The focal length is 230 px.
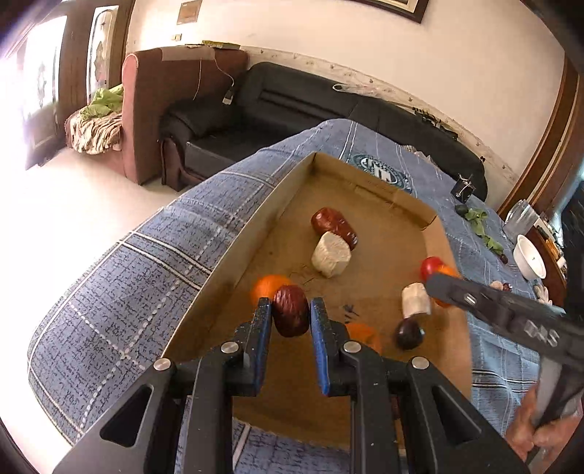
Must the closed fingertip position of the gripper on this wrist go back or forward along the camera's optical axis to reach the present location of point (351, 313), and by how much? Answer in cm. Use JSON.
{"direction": "forward", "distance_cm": 3.9}

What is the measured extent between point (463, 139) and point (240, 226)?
5.615 feet

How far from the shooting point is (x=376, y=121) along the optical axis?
1.135 m

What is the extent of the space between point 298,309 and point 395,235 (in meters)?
0.202

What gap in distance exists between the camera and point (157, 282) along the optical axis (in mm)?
137

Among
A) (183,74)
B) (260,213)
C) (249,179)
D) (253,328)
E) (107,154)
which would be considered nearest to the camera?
(253,328)

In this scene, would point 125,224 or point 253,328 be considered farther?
point 125,224

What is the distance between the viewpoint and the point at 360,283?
193 mm

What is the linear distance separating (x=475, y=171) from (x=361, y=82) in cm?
97.6

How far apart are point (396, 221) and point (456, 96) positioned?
5.079 ft

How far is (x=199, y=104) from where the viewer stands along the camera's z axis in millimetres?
1118

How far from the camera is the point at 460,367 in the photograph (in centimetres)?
12.7

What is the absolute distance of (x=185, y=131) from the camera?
1044mm

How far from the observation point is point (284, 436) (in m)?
0.096

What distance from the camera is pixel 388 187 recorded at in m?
0.285

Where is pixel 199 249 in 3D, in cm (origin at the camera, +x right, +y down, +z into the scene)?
(-7.3, 0.3, 16.7)

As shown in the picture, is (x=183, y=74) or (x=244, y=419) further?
(x=183, y=74)

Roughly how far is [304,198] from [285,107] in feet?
4.327

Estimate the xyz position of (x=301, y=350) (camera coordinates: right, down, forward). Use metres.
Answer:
(0.007, 0.070, 0.139)

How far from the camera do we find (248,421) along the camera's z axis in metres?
0.098

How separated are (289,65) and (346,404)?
1.865 metres

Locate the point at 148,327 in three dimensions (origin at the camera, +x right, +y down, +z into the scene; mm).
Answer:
(-91, 52, 116)

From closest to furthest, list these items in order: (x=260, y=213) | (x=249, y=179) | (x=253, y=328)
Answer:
1. (x=253, y=328)
2. (x=260, y=213)
3. (x=249, y=179)

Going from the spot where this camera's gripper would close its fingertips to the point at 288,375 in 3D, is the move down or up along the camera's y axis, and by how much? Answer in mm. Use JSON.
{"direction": "down", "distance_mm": 47}

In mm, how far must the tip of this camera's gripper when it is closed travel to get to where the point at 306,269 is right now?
60

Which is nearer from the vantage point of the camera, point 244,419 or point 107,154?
point 244,419

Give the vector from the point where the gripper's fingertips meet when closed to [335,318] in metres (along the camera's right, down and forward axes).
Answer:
(0.034, 0.020, 0.032)
